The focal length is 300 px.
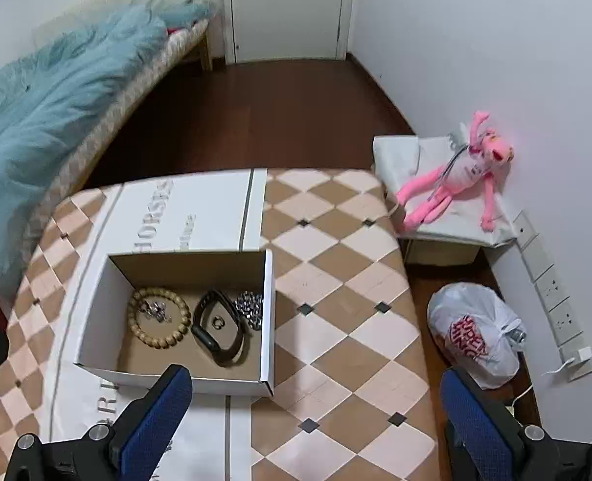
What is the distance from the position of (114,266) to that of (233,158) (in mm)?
1024

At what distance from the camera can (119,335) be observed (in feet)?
0.922

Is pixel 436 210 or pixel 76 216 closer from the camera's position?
pixel 76 216

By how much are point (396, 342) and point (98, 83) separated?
3.000 feet

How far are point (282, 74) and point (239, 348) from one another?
2.067 meters

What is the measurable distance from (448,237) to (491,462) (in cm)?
74.0

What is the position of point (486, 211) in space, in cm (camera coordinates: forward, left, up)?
(70.6, -51.3, 9.6)

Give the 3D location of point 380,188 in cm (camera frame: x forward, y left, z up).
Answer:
(43.7, -12.5, 8.0)

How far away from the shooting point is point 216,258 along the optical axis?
28.0cm

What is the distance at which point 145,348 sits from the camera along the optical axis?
0.919 ft

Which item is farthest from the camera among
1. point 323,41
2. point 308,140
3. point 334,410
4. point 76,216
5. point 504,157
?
point 323,41

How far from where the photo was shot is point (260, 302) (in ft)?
1.004

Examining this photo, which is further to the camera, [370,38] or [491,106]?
[370,38]

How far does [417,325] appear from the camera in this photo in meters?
0.302

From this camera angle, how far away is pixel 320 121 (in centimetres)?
143.5

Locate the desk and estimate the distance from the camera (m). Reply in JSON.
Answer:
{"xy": [342, 291], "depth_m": 0.325}

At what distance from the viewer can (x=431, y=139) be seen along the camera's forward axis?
2.990ft

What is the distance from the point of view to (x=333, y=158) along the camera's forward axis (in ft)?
4.062

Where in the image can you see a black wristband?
[219,346]
